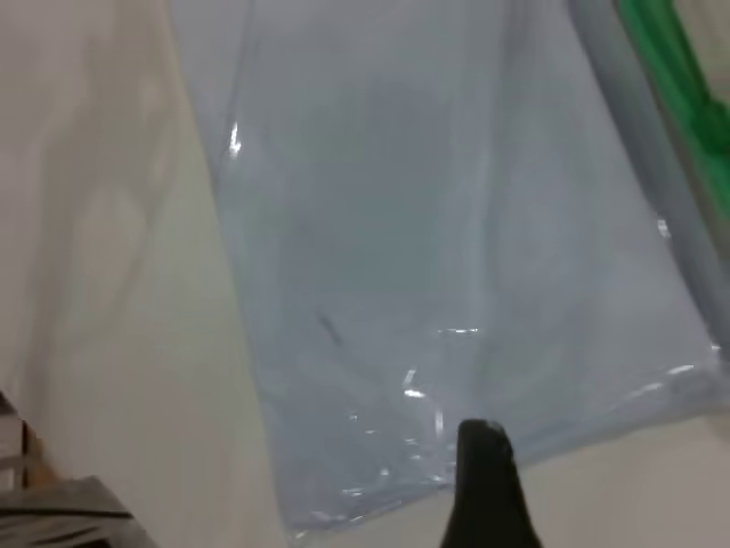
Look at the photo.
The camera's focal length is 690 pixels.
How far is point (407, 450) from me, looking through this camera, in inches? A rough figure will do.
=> about 11 in
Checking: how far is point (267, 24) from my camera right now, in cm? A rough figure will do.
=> about 32 cm
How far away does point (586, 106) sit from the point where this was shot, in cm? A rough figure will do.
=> about 21 cm
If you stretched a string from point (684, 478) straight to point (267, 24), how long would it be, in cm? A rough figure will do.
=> about 25 cm
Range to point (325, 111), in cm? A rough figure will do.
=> about 29 cm
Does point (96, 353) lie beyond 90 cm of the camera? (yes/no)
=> no
